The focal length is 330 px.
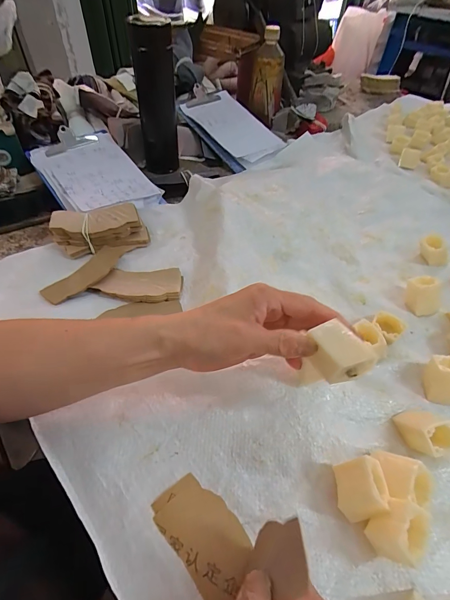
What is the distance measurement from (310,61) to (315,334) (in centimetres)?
102.7

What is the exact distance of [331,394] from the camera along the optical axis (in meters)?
0.315

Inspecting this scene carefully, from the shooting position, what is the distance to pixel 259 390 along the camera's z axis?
0.306 meters

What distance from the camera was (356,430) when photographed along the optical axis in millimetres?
306

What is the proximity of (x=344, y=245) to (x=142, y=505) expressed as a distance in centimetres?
42.0

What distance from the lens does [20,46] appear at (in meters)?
1.437

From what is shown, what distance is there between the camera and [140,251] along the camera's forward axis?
1.540 feet

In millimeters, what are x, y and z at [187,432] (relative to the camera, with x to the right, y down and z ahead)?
(-33, 117, 289)

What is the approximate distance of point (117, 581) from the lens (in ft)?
0.784

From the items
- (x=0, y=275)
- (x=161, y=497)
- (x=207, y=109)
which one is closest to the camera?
(x=161, y=497)

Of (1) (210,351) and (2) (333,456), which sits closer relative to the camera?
(1) (210,351)

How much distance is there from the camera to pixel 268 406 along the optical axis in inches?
11.81

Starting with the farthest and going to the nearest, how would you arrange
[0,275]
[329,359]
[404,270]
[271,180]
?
[271,180] → [404,270] → [0,275] → [329,359]

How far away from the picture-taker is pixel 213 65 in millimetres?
768

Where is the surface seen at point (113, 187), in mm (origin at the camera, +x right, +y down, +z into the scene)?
(-181, -182, 529)

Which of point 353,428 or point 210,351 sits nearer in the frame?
point 210,351

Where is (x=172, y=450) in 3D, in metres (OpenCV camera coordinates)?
(-0.046, 0.131, 0.285)

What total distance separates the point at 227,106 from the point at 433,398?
27.57 inches

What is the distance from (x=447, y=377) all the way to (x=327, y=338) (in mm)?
185

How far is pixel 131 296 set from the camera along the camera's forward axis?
0.397 metres

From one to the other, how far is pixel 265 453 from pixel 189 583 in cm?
10.5

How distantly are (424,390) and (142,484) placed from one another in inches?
11.35

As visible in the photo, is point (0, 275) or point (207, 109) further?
point (207, 109)
